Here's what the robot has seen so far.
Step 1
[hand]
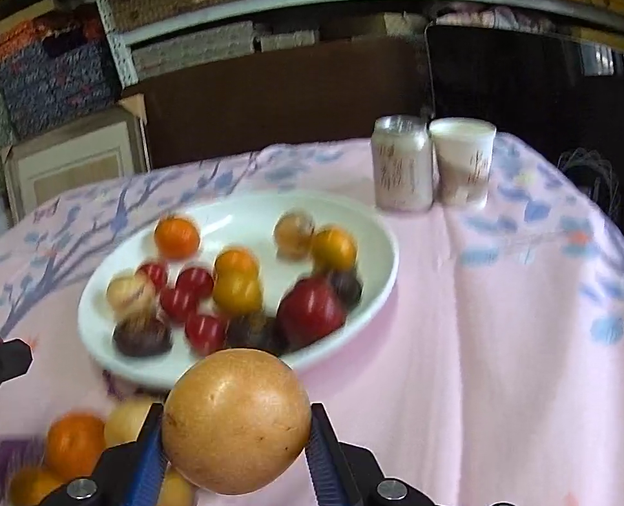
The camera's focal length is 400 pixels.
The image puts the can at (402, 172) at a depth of 39.2 cm.
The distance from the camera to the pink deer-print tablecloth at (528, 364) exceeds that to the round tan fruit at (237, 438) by 12.8 cm.
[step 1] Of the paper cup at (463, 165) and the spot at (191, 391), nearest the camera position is the spot at (191, 391).
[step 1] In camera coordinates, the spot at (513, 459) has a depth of 17.0 cm.
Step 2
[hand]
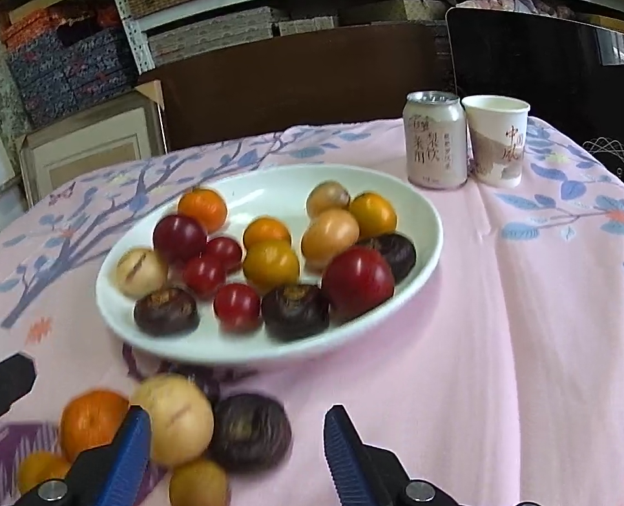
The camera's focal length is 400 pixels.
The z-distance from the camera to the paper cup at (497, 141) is 35.5 cm.
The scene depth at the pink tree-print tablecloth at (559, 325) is 21.0 cm.
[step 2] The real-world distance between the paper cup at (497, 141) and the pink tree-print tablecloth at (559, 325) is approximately 21.2 cm.
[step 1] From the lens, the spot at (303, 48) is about 104.4 cm away.
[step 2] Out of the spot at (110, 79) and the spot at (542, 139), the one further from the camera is the spot at (110, 79).
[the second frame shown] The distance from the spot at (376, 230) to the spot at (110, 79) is 132.5 cm.
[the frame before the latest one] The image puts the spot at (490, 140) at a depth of 36.9 cm.
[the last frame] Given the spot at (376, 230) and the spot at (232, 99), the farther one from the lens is the spot at (232, 99).
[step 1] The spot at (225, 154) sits 119.0 cm from the camera.
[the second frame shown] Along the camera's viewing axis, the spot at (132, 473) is 8.6 cm out.
